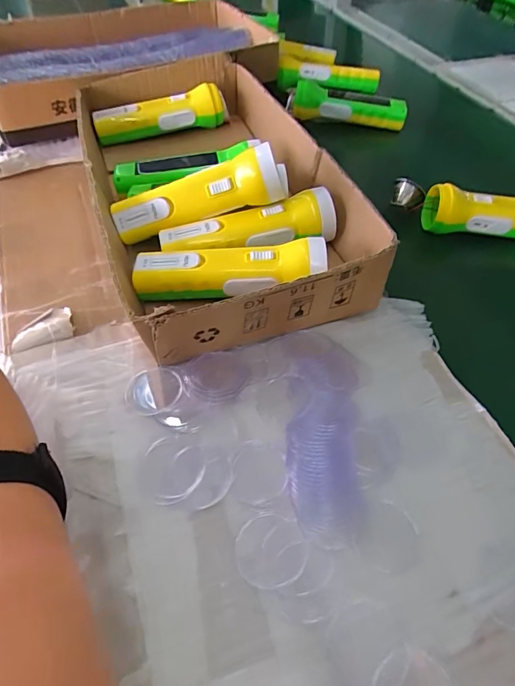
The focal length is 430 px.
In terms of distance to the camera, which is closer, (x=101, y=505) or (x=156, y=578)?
(x=156, y=578)

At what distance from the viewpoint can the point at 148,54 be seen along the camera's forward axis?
627 mm

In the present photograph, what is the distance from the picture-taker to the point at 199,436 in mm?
312

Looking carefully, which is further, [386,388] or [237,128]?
[237,128]

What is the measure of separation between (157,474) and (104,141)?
43.5 centimetres

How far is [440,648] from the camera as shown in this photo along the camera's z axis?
238 mm

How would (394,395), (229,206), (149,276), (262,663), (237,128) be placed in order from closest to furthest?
(262,663)
(394,395)
(149,276)
(229,206)
(237,128)

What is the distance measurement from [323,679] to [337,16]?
1.14 meters

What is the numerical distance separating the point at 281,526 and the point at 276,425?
69 mm

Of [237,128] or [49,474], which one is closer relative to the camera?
[49,474]

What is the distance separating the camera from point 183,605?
0.816 feet

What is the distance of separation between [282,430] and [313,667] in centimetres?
13.8

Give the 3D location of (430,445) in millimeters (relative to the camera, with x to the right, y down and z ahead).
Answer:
(123, 73, 306)

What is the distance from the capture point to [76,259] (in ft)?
1.42

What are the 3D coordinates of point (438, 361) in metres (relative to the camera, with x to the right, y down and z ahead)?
(0.149, 0.015, 0.352)

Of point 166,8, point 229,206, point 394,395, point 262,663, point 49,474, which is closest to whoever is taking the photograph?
point 49,474

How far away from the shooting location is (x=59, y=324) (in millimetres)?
372

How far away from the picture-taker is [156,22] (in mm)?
677

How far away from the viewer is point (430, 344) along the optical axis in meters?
0.36

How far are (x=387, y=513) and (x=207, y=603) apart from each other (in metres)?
0.12

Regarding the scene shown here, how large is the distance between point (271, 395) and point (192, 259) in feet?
0.45

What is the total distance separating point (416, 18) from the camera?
3.475ft

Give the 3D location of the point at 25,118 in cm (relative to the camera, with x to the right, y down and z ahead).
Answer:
(-28.4, -27.6, 52.7)
